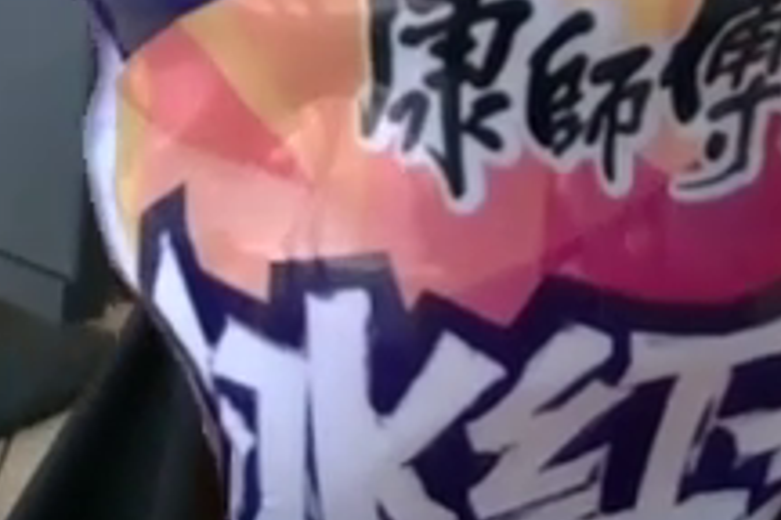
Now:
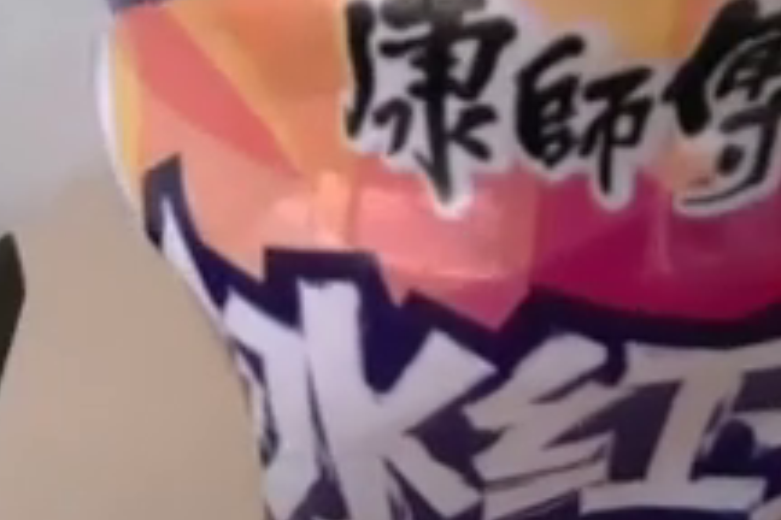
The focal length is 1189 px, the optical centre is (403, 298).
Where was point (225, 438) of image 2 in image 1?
out of view
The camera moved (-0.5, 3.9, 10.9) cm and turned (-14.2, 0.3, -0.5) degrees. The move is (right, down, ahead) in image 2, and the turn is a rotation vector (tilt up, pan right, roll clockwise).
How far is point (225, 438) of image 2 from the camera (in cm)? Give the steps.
In image 1: out of view, so can't triangulate
Estimated depth ≈ 22.8 cm
